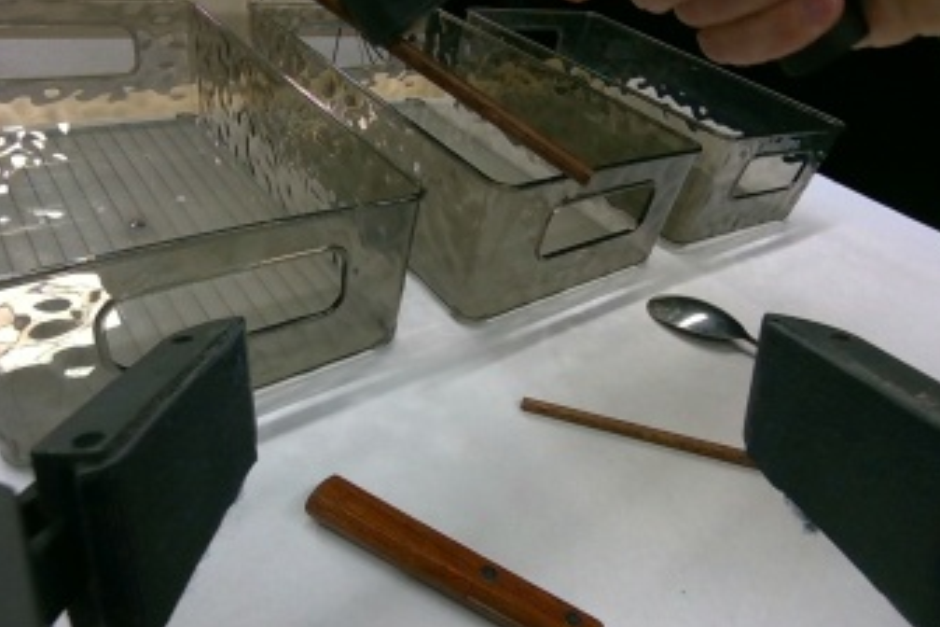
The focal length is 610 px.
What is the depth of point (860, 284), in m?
0.405
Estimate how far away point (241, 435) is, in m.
0.084
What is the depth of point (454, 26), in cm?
48.8
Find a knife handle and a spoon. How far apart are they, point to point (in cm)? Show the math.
Knife handle: at (367, 522), depth ≈ 19.1 cm
Spoon: at (681, 312), depth ≈ 33.3 cm
Difference in the image plane ≈ 16.5 cm
Depth difference = 33.3 − 19.1 = 14.2 cm
Distance = √(difference in the image plane² + depth difference²) = √(16.5² + 14.2²) = 21.8 cm
